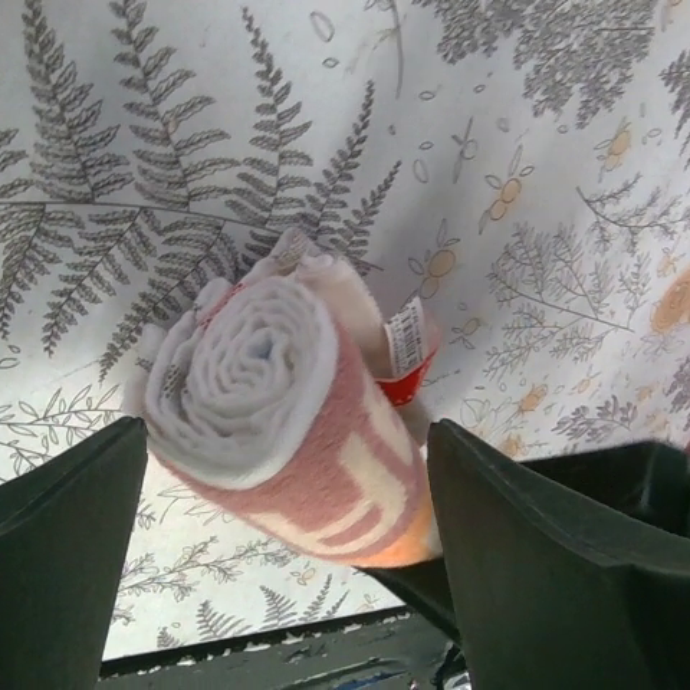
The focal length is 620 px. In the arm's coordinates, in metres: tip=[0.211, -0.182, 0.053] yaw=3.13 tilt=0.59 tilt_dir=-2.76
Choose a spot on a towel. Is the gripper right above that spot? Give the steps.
Towel: at (269, 380)
Where the gripper would land: (285, 432)
Error right in the picture ≈ -0.003 m
Error up in the picture ≈ 0.017 m
Picture right, in the arm's axes = (cos(yaw), sin(yaw)) = (cos(3.13), sin(3.13)) = (-1.000, 0.012)
Picture up, in the arm's axes = (-sin(yaw), cos(yaw)) = (-0.012, -1.000)
Move = error right * picture right + error up * picture up = -0.003 * (-1.000, 0.012) + 0.017 * (-0.012, -1.000) = (0.003, -0.017) m
New position = tip + move = (0.211, -0.182) + (0.003, -0.017) = (0.214, -0.199) m
Distance to move = sqrt(0.003^2 + (-0.017)^2) = 0.017 m
Lined up (within 0.02 m)? 0.017 < 0.02, so yes
